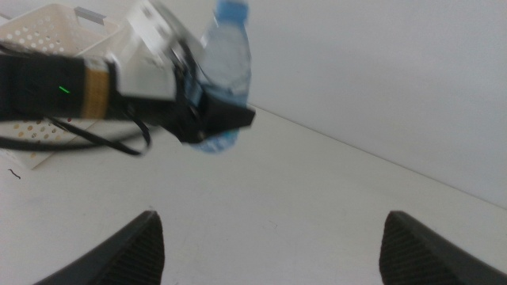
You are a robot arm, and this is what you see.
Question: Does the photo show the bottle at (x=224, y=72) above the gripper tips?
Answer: yes

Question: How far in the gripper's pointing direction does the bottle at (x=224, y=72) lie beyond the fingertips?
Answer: approximately 32.0 cm

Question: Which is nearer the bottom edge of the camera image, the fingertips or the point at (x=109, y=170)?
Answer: the fingertips

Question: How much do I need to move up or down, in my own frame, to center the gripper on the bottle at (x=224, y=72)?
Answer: up 0.7 cm

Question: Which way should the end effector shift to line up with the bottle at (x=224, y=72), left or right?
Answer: left

